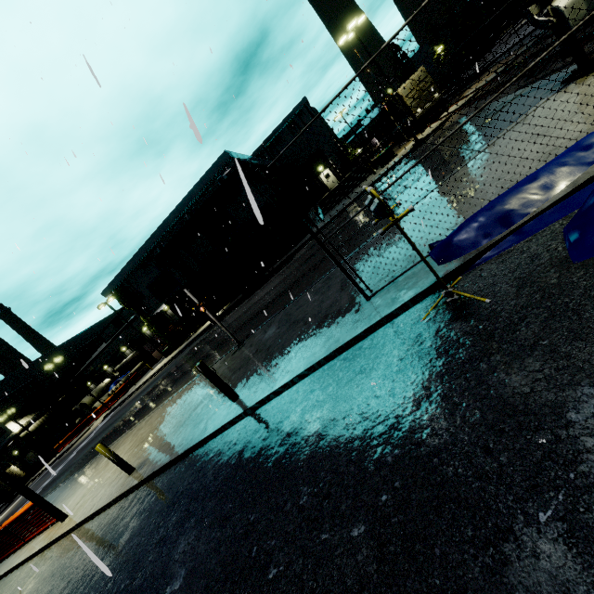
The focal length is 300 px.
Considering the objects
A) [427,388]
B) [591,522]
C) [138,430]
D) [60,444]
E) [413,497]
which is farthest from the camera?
[60,444]

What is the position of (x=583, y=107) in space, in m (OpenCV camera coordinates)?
(5.33, -3.53, 5.53)

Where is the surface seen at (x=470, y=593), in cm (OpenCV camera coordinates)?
(100, 172, 172)

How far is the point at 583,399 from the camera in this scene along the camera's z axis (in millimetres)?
2062

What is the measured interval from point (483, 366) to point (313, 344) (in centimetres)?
345

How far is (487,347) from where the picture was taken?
2998 millimetres

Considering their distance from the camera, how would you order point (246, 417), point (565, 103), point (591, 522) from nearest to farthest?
point (591, 522), point (246, 417), point (565, 103)

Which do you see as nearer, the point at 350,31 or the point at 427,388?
the point at 427,388

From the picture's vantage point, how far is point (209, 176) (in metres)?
27.9

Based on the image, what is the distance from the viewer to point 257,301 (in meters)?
19.6

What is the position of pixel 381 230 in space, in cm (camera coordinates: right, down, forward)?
(98, -77, 343)

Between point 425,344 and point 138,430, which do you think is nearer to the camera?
point 425,344

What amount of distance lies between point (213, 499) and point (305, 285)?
8.84m

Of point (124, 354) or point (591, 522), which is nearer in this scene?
point (591, 522)

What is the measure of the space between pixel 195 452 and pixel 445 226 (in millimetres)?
6999

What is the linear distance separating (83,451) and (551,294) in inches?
1259

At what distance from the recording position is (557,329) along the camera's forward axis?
8.57 feet

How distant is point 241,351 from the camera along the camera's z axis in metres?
10.1

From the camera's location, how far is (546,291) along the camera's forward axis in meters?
3.02

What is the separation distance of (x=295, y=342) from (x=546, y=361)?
16.0ft

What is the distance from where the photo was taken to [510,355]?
2734 mm

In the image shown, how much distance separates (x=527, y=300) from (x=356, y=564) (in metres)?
2.93

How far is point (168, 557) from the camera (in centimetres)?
414
